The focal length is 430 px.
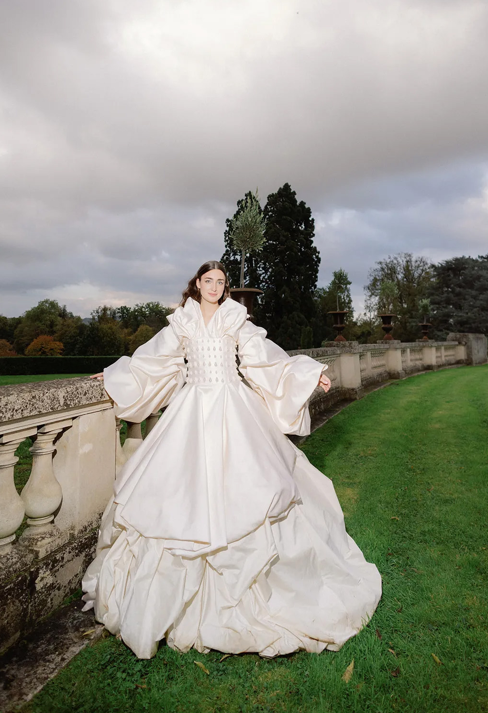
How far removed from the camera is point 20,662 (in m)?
2.11

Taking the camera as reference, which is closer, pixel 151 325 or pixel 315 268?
pixel 315 268

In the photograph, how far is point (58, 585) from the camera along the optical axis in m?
2.58

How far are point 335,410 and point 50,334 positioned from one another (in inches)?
1369

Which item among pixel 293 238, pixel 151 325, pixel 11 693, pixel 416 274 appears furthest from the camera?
pixel 151 325

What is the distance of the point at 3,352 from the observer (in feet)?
114

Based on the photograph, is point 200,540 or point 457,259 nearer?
point 200,540

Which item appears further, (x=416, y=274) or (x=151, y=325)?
(x=151, y=325)

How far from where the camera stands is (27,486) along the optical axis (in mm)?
2527

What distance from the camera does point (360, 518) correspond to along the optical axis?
3942 millimetres

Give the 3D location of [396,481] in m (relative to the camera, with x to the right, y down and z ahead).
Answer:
(1.79, 1.46, 4.98)

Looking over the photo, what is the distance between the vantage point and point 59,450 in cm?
279

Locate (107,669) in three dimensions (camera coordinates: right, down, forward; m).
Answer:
(-0.68, 1.56, 2.11)

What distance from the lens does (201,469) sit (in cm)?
241

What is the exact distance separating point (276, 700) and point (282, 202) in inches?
1322

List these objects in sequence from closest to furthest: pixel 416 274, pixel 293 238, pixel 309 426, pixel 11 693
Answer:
pixel 11 693 → pixel 309 426 → pixel 293 238 → pixel 416 274

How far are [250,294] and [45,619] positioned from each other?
493 cm

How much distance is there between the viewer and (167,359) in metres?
3.00

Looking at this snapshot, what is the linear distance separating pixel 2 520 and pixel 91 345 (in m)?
37.2

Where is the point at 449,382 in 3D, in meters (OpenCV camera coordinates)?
(6.96, 0.87, 14.45)

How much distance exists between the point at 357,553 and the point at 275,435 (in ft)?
3.12

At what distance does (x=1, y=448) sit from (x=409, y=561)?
289 centimetres

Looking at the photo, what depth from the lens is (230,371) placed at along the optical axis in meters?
2.97
